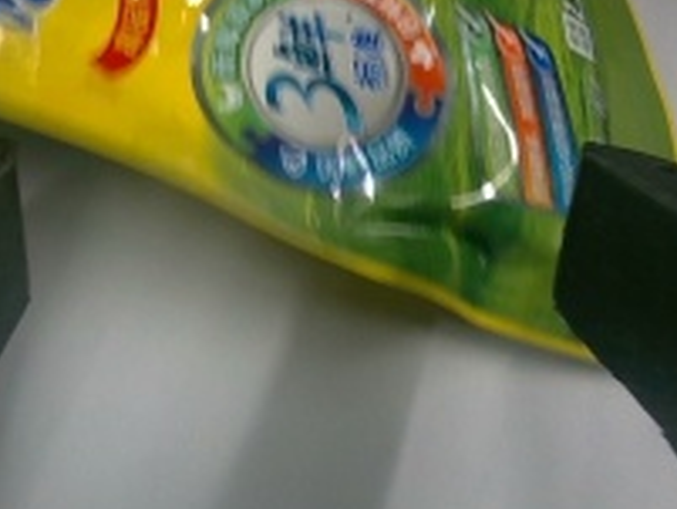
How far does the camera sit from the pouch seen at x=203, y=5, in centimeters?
10.9 centimeters.
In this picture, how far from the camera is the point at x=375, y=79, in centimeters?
11.9 centimeters.
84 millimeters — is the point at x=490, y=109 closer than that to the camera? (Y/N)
N.
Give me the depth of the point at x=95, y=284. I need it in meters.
0.105 meters.
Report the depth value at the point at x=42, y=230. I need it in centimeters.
10.5 centimeters.
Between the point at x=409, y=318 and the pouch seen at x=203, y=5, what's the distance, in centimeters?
6.3 centimeters.
